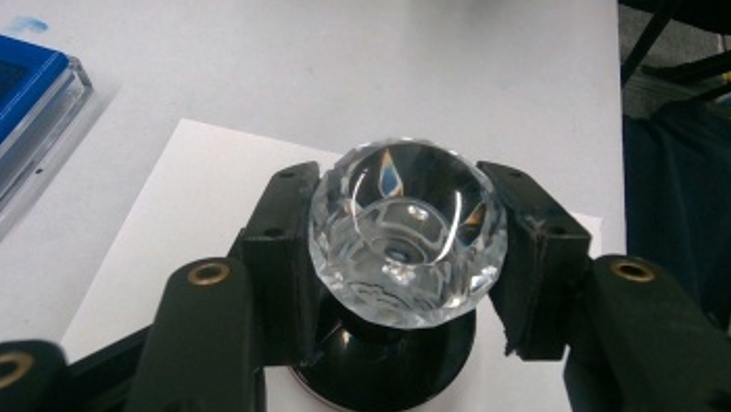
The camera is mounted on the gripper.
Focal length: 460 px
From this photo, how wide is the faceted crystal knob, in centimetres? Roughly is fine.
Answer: 4 centimeters
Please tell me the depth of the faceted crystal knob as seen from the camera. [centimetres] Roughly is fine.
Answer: 9 centimeters
